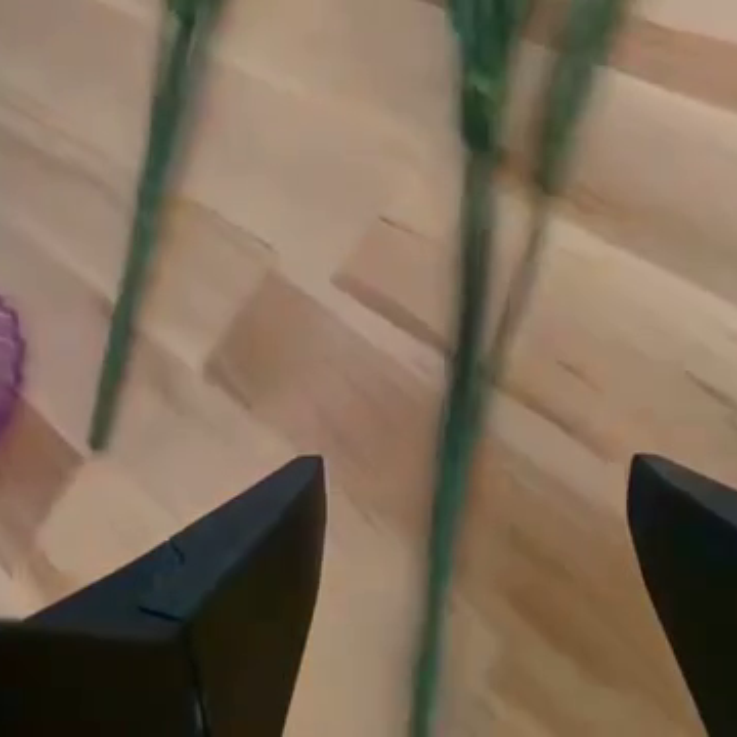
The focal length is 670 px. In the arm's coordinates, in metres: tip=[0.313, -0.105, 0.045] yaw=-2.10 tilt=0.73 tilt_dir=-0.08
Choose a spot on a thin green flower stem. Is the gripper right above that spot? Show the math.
Thin green flower stem: at (461, 443)
Spot straight below the gripper: (551, 510)
Error right in the image ≈ -0.022 m
Error up in the image ≈ 0.017 m
Image right, in the arm's axes = (cos(yaw), sin(yaw)) = (cos(-2.10), sin(-2.10)) = (-0.505, -0.863)
Image up, in the arm's axes = (-sin(yaw), cos(yaw)) = (0.863, -0.505)
Move = error right × image right + error up × image up = -0.022 × (-0.505, -0.863) + 0.017 × (0.863, -0.505) = (0.026, 0.010) m
Goal = tip + move = (0.313, -0.105) + (0.026, 0.010) = (0.339, -0.095) m
Distance to move = √(0.026² + 0.010²) = 0.028 m
Lined up (within 0.02 m)? 0.028 ≥ 0.02, so no
